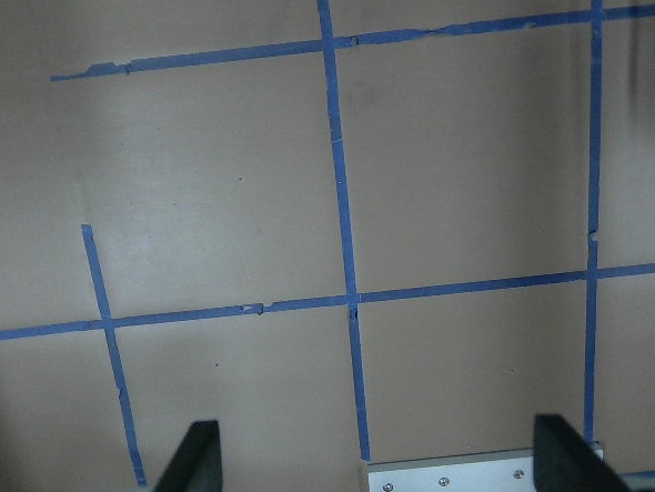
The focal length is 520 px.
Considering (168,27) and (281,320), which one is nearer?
(168,27)

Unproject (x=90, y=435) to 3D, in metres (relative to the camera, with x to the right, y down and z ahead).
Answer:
(-0.254, 0.204, 0.558)

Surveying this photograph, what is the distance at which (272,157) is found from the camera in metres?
0.482

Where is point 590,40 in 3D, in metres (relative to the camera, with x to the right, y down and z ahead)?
(0.234, -0.183, 0.454)

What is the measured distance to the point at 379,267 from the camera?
508 millimetres

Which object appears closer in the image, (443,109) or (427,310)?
(443,109)

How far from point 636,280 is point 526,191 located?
14.9 cm

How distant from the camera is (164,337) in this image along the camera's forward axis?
52.8cm

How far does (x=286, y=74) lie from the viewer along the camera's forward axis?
463 millimetres

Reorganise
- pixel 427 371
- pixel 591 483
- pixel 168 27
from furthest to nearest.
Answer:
1. pixel 427 371
2. pixel 168 27
3. pixel 591 483

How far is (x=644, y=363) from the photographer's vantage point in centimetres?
53.3

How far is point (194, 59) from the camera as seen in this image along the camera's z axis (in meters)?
0.460

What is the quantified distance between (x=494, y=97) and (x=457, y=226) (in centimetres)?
12.3

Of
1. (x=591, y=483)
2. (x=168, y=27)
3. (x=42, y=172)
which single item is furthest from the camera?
(x=42, y=172)

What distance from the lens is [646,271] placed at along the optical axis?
1.666 feet

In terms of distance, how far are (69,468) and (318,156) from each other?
0.435 meters

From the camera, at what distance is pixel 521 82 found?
0.463 metres

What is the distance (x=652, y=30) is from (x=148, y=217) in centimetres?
49.1

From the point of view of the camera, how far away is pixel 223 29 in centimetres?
45.4

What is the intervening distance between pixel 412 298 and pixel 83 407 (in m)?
0.363

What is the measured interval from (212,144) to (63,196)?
0.496 ft

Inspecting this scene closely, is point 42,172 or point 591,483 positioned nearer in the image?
point 591,483

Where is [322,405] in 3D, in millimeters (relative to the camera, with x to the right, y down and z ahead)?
(-5, 169, 547)
